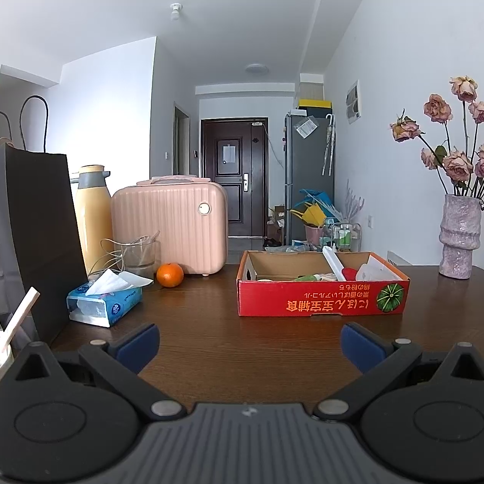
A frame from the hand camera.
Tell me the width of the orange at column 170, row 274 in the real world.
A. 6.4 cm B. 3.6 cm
A
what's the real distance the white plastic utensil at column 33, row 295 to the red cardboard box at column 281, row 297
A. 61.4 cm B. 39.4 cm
B
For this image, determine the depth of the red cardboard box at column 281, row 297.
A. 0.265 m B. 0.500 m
B
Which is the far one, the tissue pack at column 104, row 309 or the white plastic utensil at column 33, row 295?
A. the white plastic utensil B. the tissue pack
B
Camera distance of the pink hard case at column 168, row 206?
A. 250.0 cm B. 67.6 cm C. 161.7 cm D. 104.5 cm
B
